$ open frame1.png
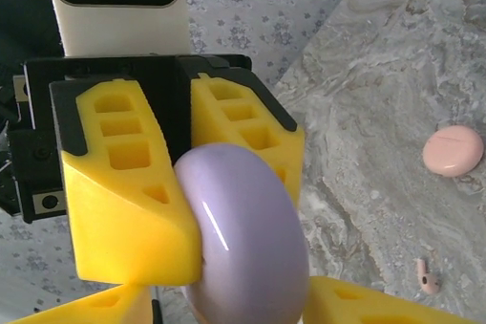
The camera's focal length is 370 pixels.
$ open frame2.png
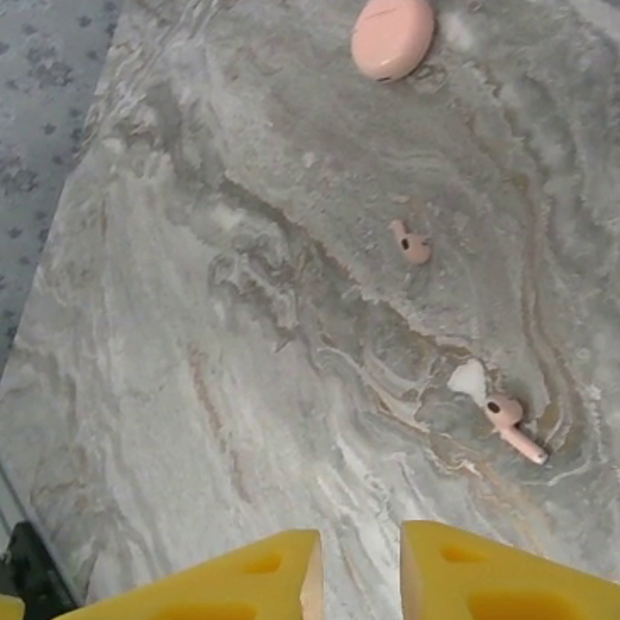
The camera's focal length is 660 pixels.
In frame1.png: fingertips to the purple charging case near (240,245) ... Right by 0.002 m, up by 0.026 m, back by 0.013 m
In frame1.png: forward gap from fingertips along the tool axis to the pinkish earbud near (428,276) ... 0.158 m
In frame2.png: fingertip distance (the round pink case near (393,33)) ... 0.304 m
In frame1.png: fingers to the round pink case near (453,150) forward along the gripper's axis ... 0.228 m
